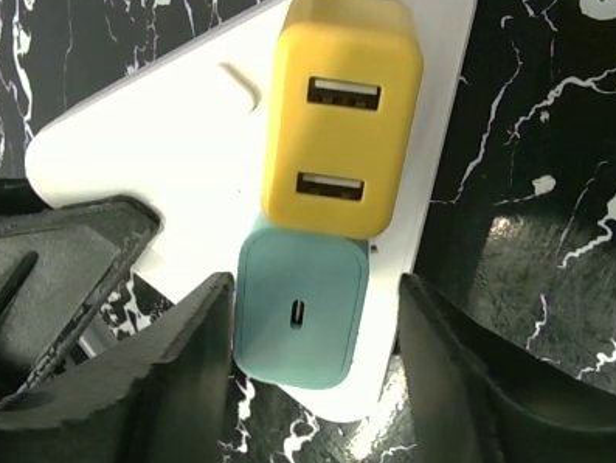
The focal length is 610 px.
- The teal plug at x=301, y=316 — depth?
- Roughly 136 millimeters.
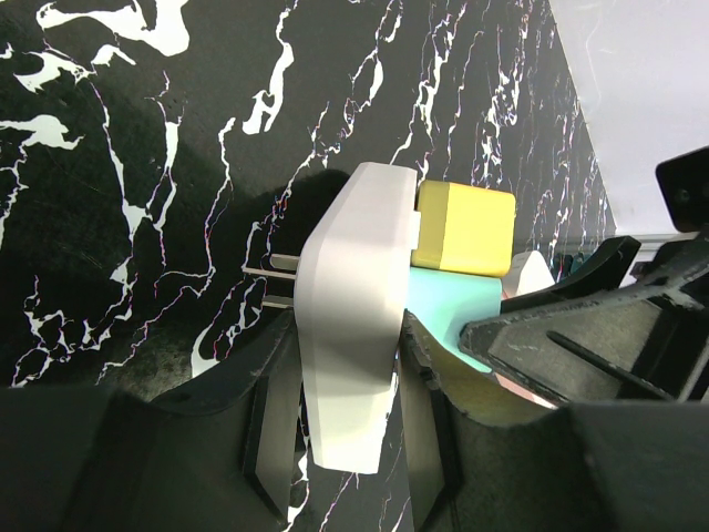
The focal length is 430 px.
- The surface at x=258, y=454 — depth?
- Roughly 76 millimeters.
